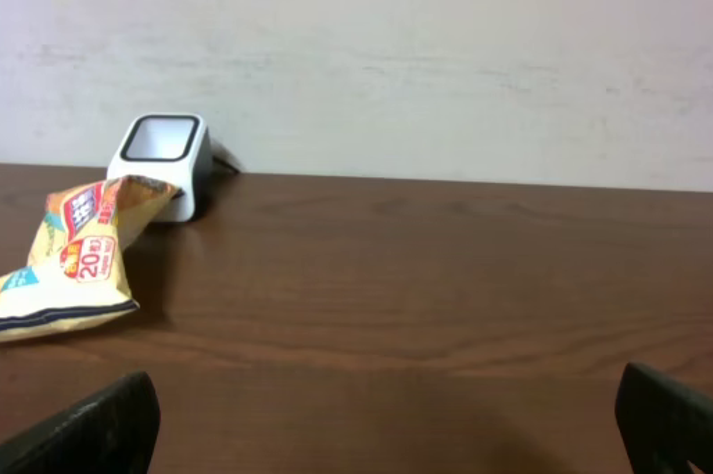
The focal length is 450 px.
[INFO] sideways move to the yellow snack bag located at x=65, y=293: left by 214 mm
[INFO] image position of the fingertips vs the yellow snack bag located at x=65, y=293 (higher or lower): lower
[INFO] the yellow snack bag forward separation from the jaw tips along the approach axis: 188 mm
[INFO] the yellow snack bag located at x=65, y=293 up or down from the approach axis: down
